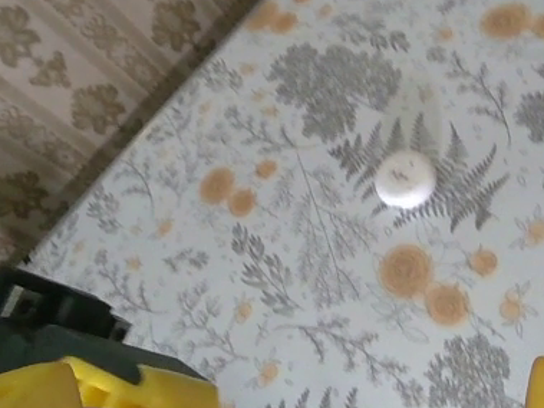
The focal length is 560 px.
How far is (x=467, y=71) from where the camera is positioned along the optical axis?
1.545ft

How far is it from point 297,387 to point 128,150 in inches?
13.97

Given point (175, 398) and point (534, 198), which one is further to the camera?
point (534, 198)

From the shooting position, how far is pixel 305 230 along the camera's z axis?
48.2 cm

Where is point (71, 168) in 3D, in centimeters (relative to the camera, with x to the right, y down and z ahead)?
(-25.2, -4.5, 71.4)

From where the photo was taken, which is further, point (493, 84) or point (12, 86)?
point (12, 86)

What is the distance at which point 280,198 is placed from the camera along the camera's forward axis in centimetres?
51.0

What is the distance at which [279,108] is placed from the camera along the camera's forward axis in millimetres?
563

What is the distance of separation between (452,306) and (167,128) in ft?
1.25

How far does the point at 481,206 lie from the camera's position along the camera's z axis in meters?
0.41

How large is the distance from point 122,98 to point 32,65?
11.6 centimetres

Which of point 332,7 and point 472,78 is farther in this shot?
point 332,7

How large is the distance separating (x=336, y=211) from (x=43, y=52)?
0.38 meters

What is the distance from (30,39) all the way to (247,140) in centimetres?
26.5

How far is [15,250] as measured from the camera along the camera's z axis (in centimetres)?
72.8

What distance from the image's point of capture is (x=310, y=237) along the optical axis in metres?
0.48

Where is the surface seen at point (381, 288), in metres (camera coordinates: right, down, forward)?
(0.083, 0.063, 0.425)

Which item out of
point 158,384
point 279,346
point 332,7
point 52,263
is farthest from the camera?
point 52,263

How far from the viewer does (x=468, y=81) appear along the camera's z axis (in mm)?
466

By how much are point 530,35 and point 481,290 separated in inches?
8.85

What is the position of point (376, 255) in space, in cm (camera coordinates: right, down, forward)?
(8.2, 4.0, 43.9)

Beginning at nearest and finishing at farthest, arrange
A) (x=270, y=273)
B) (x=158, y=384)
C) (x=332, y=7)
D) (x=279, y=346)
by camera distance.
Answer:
(x=158, y=384) → (x=279, y=346) → (x=270, y=273) → (x=332, y=7)

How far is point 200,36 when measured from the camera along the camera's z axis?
2.367ft
